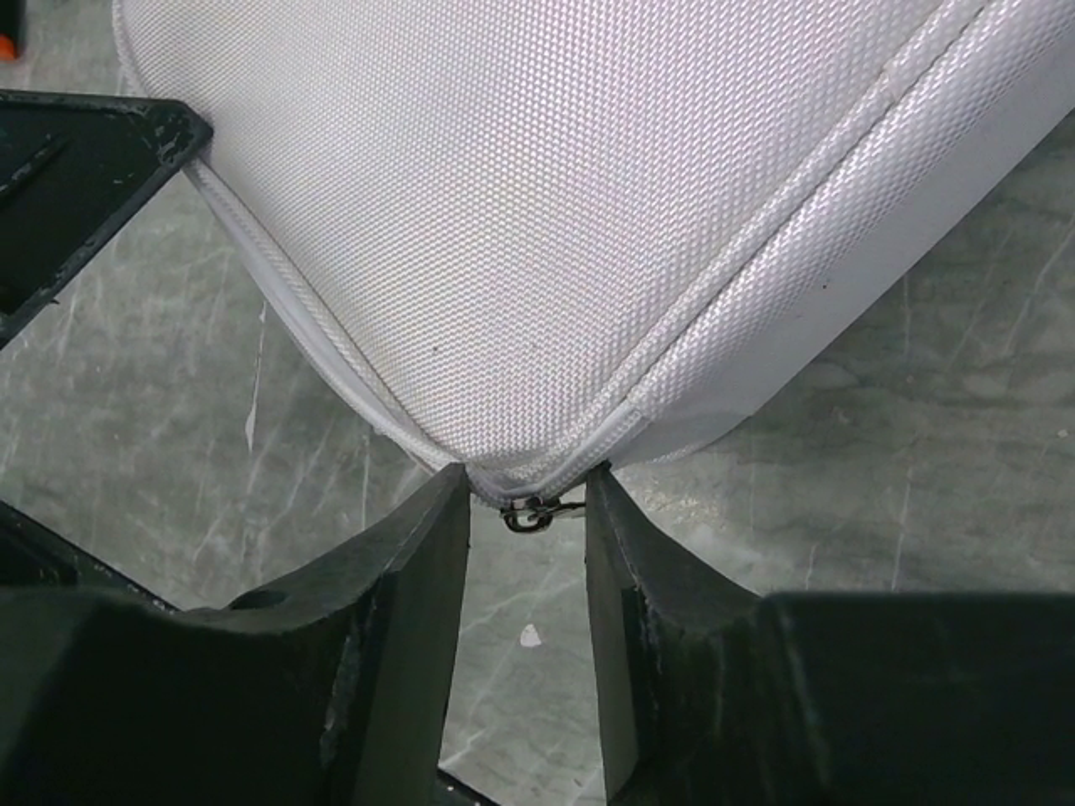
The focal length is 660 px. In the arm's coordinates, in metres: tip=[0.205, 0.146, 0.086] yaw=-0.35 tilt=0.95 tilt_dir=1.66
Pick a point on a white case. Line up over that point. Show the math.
White case: at (550, 230)
Spot straight below the gripper: (527, 481)
Gap right in the image ~ 0.010 m
Gap up in the image ~ 0.054 m
Image right, in the arm's axes = (cos(yaw), sin(yaw)) = (cos(-0.35), sin(-0.35)) = (0.939, -0.343)
Image up, in the arm's axes = (-sin(yaw), cos(yaw)) = (0.343, 0.939)
Move = gap right * image right + gap up * image up = 0.010 * (0.939, -0.343) + 0.054 * (0.343, 0.939) = (0.028, 0.047) m
Goal = tip + move = (0.205, 0.146) + (0.028, 0.047) = (0.233, 0.193) m
Distance to move = sqrt(0.028**2 + 0.047**2) = 0.055 m
Lined up before the move (within 0.02 m)? 0.055 >= 0.02, so no
